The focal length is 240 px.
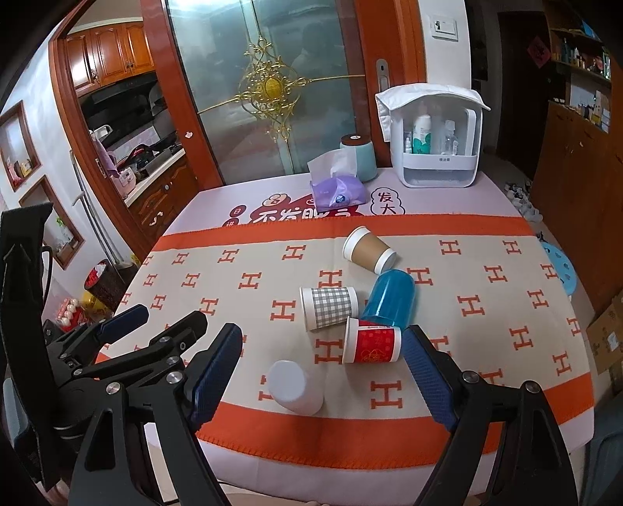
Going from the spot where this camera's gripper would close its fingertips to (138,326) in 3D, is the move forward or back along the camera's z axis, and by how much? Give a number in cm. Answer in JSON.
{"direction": "forward", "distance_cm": 4.3}

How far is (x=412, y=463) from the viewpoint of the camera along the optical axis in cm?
23.1

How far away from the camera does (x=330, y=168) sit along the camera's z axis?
60.3 centimetres

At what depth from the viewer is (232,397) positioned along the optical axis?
342 mm

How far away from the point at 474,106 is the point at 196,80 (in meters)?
0.929

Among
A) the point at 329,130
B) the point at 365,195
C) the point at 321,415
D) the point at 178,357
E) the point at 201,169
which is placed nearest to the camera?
the point at 178,357

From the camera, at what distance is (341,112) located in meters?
0.713

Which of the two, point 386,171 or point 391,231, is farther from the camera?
point 386,171

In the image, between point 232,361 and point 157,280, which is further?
point 157,280

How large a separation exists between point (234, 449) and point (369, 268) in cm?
40.7

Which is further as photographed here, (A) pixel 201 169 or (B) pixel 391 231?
(A) pixel 201 169

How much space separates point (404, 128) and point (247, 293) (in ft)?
1.959

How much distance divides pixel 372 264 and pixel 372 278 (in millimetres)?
37

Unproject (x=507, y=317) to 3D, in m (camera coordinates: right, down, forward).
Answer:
(0.354, 0.095, 0.347)

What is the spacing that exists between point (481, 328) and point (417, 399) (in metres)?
0.175

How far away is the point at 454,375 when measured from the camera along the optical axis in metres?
0.076

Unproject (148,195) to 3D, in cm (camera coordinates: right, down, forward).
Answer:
(-127.0, -52.9, 134.9)

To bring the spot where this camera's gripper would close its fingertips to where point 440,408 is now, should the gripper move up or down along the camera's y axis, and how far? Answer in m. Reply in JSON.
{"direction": "down", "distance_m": 0.018}

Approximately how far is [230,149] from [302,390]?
904 mm

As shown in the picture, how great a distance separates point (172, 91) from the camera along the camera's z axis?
1.912 ft

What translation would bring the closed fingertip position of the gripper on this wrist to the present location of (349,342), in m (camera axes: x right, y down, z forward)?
(0.037, 0.066, 0.187)

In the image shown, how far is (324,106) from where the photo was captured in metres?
0.695

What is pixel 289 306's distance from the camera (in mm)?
456

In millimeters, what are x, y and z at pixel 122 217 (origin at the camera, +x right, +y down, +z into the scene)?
(-1219, -306, 1057)

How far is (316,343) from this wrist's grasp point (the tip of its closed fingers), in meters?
0.281

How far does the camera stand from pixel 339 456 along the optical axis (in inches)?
10.23

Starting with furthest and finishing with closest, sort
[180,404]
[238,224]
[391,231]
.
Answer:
[238,224], [391,231], [180,404]
